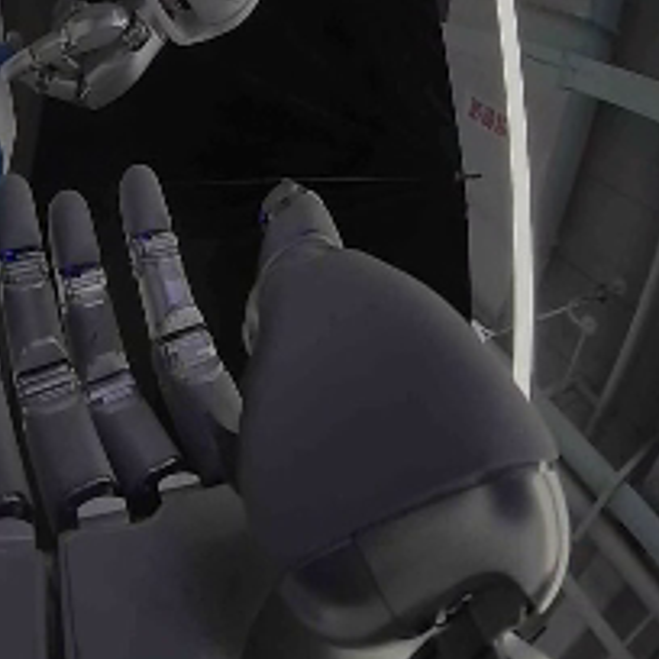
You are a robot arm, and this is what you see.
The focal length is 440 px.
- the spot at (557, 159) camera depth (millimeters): 2075
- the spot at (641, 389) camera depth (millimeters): 2214
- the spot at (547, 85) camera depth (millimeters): 1948
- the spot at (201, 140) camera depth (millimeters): 815
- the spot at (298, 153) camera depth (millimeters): 896
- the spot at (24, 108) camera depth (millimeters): 454
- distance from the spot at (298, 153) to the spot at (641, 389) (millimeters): 2366
